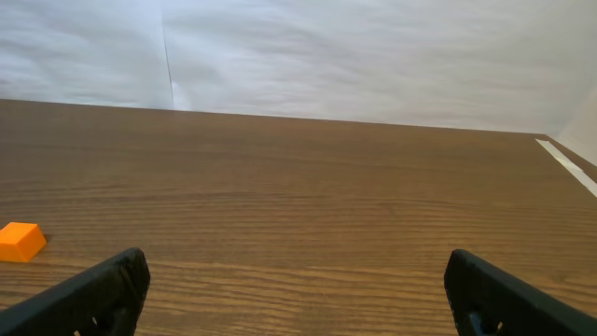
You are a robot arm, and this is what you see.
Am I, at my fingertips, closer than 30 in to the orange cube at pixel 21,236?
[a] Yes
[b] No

a

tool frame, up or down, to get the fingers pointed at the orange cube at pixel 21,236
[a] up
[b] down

b

